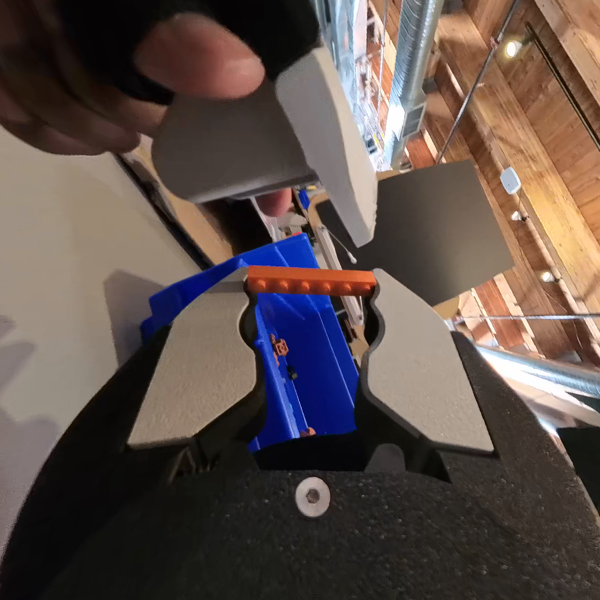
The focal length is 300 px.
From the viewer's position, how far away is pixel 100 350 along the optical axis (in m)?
0.204

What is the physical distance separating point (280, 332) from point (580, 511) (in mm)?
434

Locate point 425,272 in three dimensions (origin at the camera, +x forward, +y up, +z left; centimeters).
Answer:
(60.8, 5.9, -26.7)

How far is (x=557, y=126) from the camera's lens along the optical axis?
2717 millimetres

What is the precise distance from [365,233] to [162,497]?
8.4 cm

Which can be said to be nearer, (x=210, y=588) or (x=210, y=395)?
(x=210, y=588)

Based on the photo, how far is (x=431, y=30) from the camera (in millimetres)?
2885

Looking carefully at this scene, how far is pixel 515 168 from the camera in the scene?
118.65 inches

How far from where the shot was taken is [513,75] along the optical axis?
2977mm

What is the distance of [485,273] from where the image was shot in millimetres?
644

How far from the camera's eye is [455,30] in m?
3.234

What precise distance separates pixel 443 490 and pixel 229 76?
9.4 centimetres

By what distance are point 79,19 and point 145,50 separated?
20 millimetres

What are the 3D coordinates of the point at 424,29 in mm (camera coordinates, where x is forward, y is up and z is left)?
(2875, 2763, -1281)

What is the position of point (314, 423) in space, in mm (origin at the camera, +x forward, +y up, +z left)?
(446, -183, -24)

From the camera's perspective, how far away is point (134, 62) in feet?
0.227

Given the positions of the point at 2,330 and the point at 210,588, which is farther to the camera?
the point at 2,330

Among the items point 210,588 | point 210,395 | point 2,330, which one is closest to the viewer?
point 210,588

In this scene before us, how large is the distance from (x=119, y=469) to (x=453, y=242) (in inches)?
27.70

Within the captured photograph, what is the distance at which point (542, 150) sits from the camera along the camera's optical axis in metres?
2.971

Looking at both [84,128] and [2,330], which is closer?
[84,128]

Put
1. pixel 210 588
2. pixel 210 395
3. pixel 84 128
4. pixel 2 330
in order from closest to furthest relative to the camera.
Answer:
pixel 210 588, pixel 210 395, pixel 84 128, pixel 2 330

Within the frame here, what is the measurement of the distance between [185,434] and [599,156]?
381.1 centimetres
